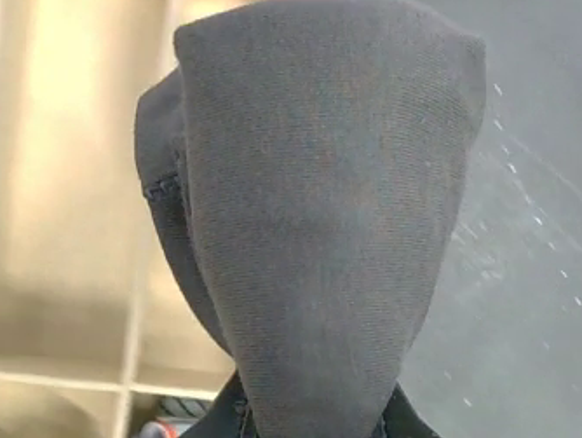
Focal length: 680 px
1. Find the depth of the underwear seen at (323, 170).
(a) 5.4 cm (b) 10.2 cm (c) 19.3 cm (d) 2.8 cm
(b) 10.2 cm
2. What's the distance from my viewpoint to the point at (378, 189)?
(a) 10.4 cm (b) 3.1 cm (c) 5.7 cm
(a) 10.4 cm
3. How far would I have to move to get from the underwear seen at (323, 170) to the point at (378, 189) in a straight line? Report lengths in cm.
0.9 cm
